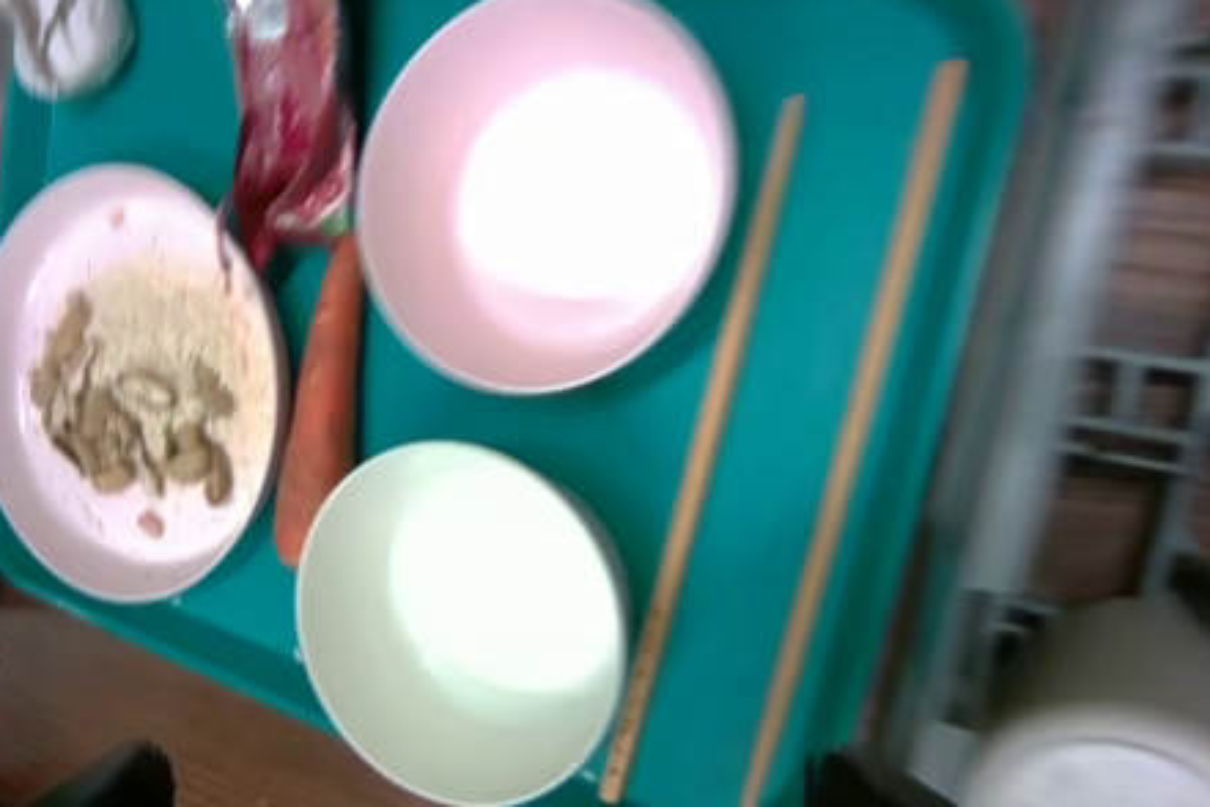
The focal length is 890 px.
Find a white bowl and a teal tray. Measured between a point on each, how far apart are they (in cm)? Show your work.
White bowl: pixel (462, 586), depth ≈ 32.9 cm
Teal tray: pixel (835, 37), depth ≈ 26.4 cm
Gap in the image plane ≈ 20.7 cm
Depth gap = 32.9 - 26.4 = 6.5 cm
Distance = √(gap in the image plane² + depth gap²) = √(20.7² + 6.5²) = 21.7 cm
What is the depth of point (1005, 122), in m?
0.238
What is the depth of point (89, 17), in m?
0.369
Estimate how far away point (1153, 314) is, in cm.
23.0
